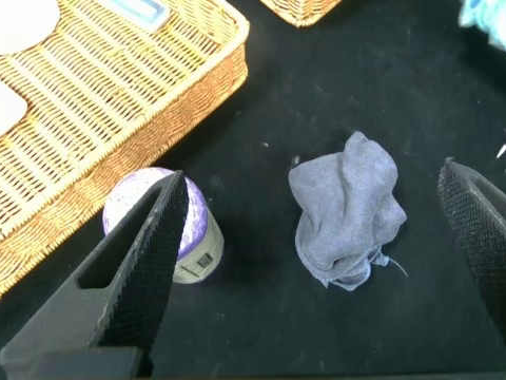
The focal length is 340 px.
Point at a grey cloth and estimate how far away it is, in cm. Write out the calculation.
Pixel: (342, 184)
Opposite edges: (317, 158), (378, 264)
Size in the image = sqrt((378 - 317)^2 + (264 - 158)^2) = 122 px
True size: about 11.3 cm
Depth = focal length * true size / size in the image = 340 * 11.3 / 122 = 31.5 cm
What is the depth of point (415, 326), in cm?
29.8
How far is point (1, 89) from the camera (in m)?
0.329
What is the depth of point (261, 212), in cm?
32.2
